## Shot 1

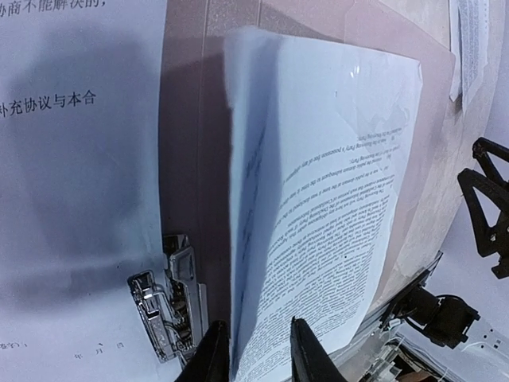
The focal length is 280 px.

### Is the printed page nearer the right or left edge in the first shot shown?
left

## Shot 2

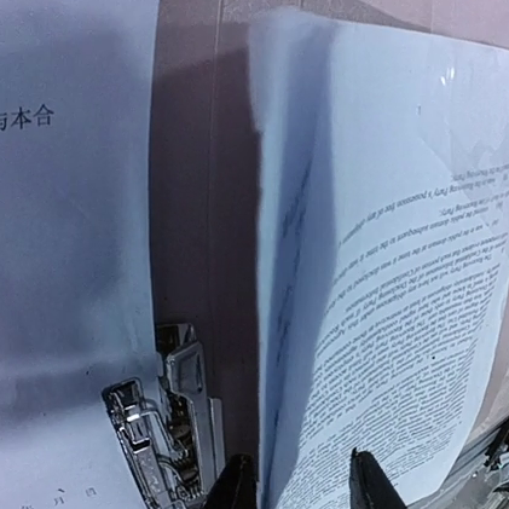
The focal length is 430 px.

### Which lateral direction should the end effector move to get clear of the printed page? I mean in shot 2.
right

